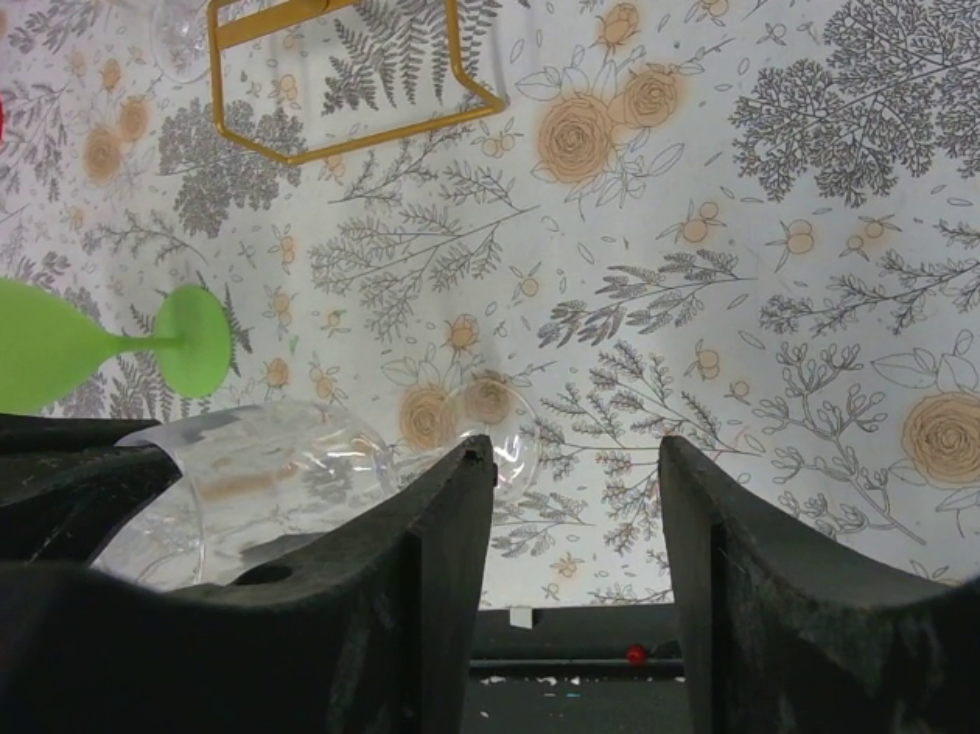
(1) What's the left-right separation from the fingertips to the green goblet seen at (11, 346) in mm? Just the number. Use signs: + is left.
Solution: 274
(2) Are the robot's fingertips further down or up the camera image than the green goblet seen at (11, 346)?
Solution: down
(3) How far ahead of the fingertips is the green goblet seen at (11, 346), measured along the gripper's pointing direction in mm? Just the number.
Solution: 132
